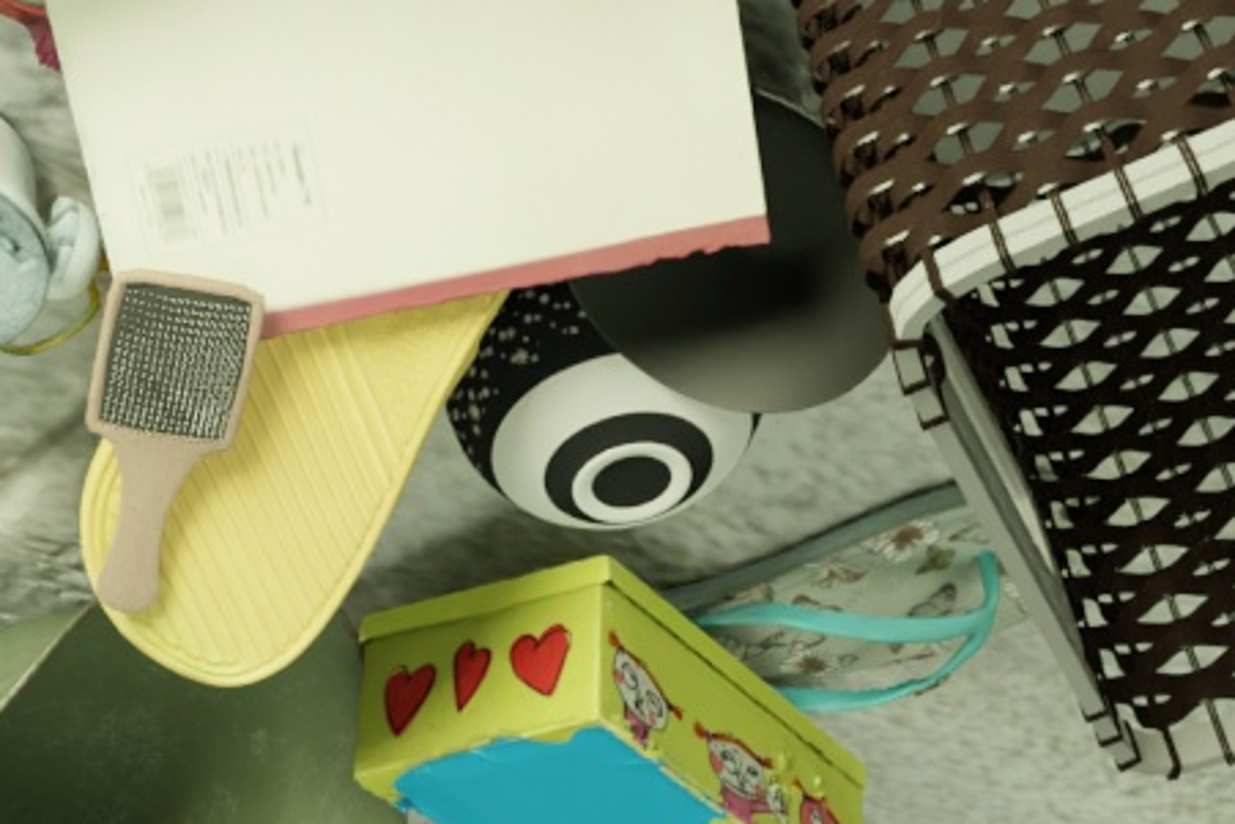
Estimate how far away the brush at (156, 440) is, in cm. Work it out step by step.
Opposite edges: (191, 280), (124, 614)
True size across the view ≈ 11.1 cm
Size in the image = √((191 - 124)² + (614 - 280)²) = 341 px
Focal length ≈ 2510 px
Distance from the camera = focal length × true size / size in the image = 2510 × 11.1 / 341 = 81.7 cm
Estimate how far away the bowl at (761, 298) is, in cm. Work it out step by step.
Opposite edges: (611, 346), (826, 131)
True size across the view ≈ 10.2 cm
Size in the image = √((826 - 611)² + (346 - 131)²) = 304 px
Distance from the camera = focal length × true size / size in the image = 2510 × 10.2 / 304 = 84.2 cm
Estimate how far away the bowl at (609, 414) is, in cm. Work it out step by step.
Opposite edges: (487, 328), (716, 484)
True size across the view ≈ 10.1 cm
Size in the image = √((716 - 487)² + (484 - 328)²) = 277 px
Distance from the camera = focal length × true size / size in the image = 2510 × 10.1 / 277 = 91.5 cm
